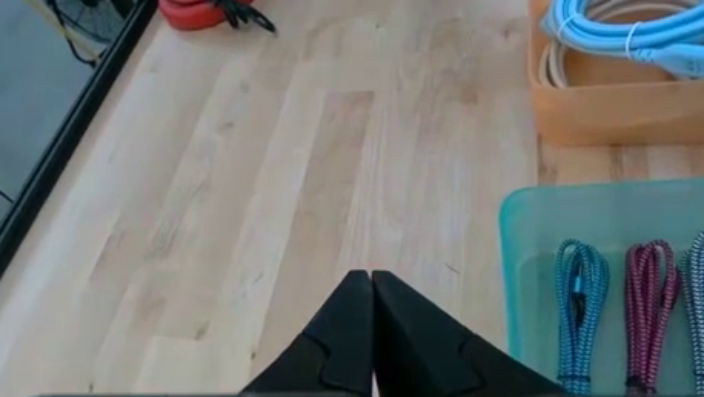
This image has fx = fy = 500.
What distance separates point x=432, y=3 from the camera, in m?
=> 0.524 m.
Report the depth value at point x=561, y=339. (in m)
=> 0.303 m.
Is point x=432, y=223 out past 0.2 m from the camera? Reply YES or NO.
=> YES.
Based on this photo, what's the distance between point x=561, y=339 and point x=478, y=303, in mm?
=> 55 mm.
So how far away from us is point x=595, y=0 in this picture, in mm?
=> 408 mm.
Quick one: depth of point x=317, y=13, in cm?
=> 57.3 cm.
